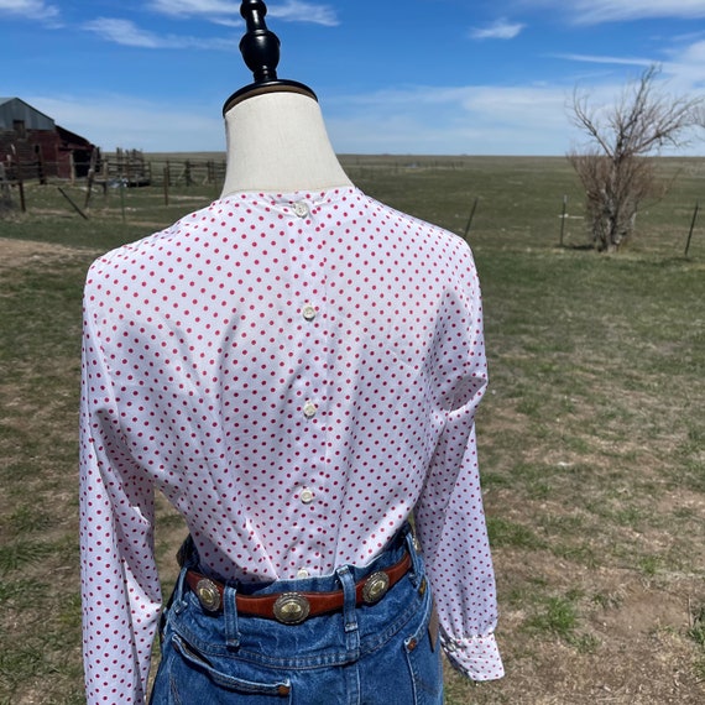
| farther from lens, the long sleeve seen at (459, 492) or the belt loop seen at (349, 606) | the long sleeve |
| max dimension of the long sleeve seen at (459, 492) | 21 inches |
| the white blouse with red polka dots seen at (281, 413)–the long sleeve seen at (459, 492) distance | 13 inches |
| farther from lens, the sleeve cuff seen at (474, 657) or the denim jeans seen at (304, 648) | the sleeve cuff |
